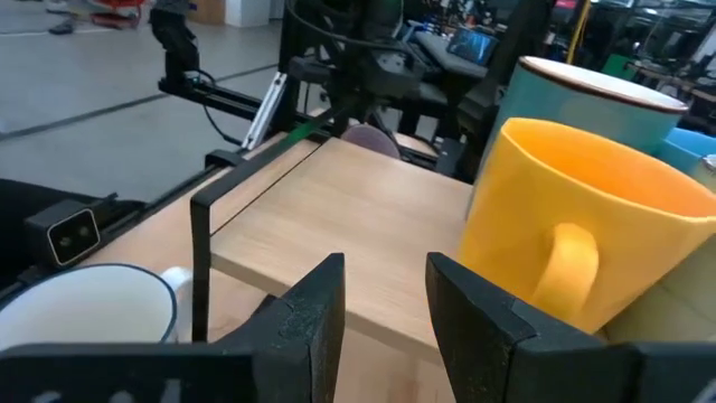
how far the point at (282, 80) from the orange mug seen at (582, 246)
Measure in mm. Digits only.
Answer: 600
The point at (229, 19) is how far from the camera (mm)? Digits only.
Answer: 4636
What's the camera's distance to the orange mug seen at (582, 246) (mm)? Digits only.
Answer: 121
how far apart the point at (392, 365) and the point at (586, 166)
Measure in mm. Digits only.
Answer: 235
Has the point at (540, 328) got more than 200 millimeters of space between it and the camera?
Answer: No.
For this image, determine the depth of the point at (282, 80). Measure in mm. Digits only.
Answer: 635
